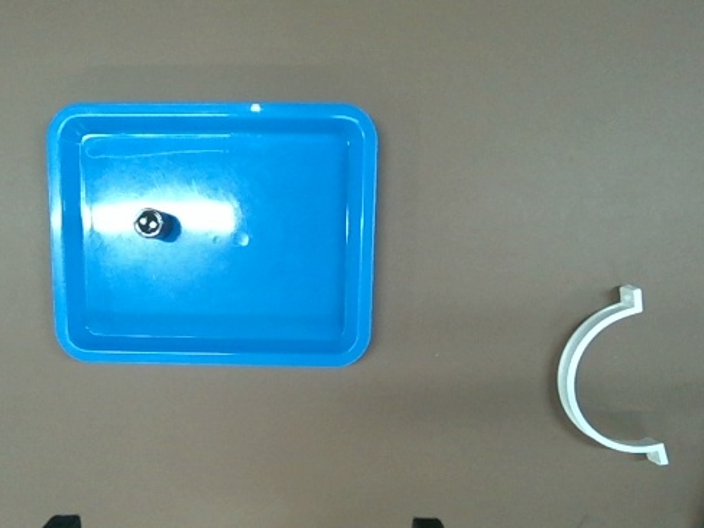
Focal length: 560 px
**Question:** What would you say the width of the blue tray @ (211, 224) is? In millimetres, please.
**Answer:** The blue tray @ (211, 224): about 329 millimetres.

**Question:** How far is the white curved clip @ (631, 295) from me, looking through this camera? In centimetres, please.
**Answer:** The camera is 57.0 centimetres from the white curved clip @ (631, 295).

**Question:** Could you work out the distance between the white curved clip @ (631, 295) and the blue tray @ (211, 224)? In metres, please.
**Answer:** Close to 0.441 metres.

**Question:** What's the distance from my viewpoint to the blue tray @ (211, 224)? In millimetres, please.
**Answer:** Roughly 593 millimetres.

